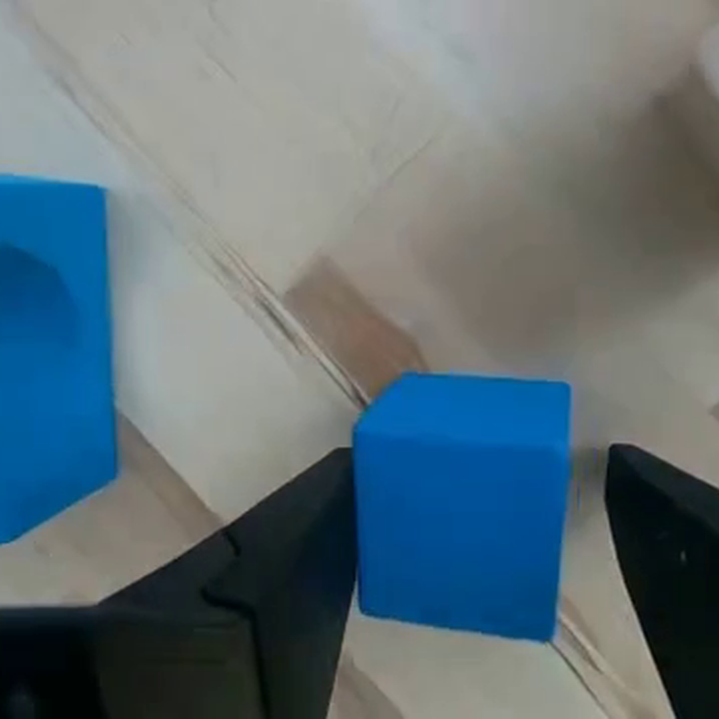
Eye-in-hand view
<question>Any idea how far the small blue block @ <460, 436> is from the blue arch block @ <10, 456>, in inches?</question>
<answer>The straight-line distance between the small blue block @ <460, 436> and the blue arch block @ <10, 456> is 3.4 inches.</answer>
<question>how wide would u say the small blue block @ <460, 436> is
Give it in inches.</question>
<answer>Measured across, the small blue block @ <460, 436> comes to 1.1 inches.</answer>
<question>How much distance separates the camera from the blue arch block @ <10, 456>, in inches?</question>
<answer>The estimated depth of the blue arch block @ <10, 456> from the camera is 4.6 inches.</answer>
